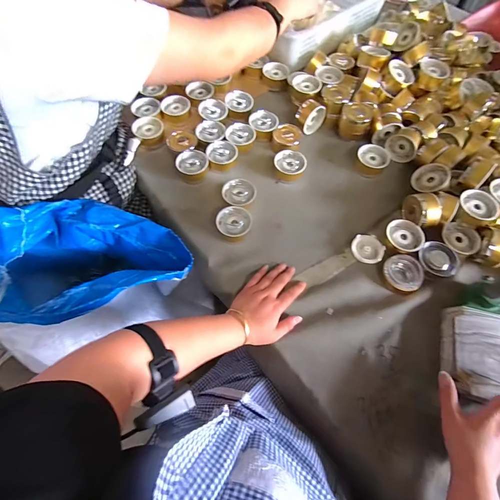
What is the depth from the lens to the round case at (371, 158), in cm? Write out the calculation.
Edges: (356, 159), (391, 159)
Actual size across the line of sight ~ 7.8 cm
Apparent size = 391 - 356 = 35 px
Focal length ~ 290 px
Distance = focal length * actual size / apparent size = 290 * 7.8 / 35 = 64.6 cm
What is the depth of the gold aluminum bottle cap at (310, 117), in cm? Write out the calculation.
Edges: (320, 103), (303, 133)
Actual size across the line of sight ~ 8.3 cm
Apparent size = sqrt((320 - 303)**2 + (133 - 103)**2) = 34 px
Distance = focal length * actual size / apparent size = 290 * 8.3 / 34 = 70.8 cm
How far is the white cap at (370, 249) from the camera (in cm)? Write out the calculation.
Edges: (350, 249), (386, 249)
Actual size across the line of sight ~ 6.9 cm
Apparent size = 386 - 350 = 36 px
Distance = focal length * actual size / apparent size = 290 * 6.9 / 36 = 55.6 cm
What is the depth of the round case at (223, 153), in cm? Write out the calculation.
Edges: (205, 153), (238, 153)
Actual size across the line of sight ~ 7.4 cm
Apparent size = 238 - 205 = 33 px
Distance = focal length * actual size / apparent size = 290 * 7.4 / 33 = 65.0 cm
